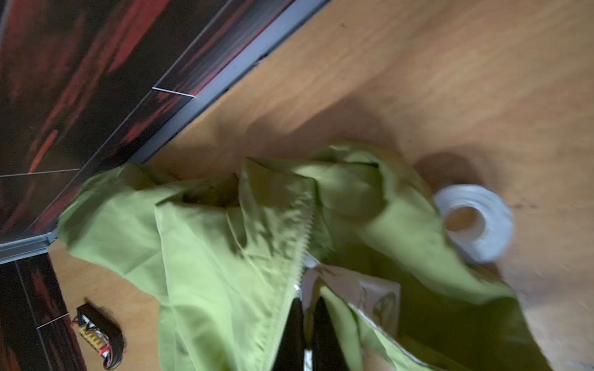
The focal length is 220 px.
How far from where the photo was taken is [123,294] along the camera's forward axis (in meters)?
0.441

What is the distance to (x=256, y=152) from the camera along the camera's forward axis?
255 millimetres

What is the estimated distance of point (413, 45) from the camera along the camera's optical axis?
17.2 cm

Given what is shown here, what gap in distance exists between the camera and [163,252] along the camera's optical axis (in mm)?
213

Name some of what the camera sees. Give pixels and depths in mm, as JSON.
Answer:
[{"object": "white roll", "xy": [472, 223], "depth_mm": 165}]

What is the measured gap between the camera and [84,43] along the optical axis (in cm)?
18.5

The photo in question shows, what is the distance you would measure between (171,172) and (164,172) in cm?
1.7

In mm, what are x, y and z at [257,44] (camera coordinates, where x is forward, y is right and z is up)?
(250, -45, 152)

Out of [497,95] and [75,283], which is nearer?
[497,95]

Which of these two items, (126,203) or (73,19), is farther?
(126,203)

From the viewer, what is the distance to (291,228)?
16.6 cm

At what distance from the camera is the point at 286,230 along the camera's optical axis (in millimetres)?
167

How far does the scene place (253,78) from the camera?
9.69 inches

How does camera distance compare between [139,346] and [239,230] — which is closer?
[239,230]

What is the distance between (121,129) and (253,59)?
214 millimetres

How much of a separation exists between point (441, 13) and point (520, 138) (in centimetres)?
10.6

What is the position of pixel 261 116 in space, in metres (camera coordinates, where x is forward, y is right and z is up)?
(0.246, -0.039, 0.073)

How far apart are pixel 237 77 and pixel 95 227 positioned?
233mm
